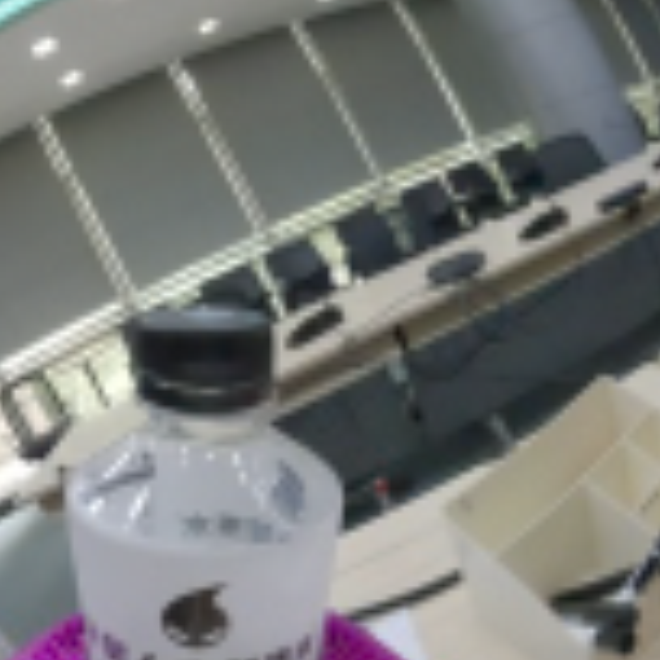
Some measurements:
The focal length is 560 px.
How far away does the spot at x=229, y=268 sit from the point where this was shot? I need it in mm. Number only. 4719
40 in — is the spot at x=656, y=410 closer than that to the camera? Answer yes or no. yes
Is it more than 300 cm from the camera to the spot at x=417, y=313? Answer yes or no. no
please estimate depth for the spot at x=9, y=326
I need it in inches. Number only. 175.3
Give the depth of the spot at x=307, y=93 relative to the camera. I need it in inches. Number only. 213.2
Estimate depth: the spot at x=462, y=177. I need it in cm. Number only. 575.8
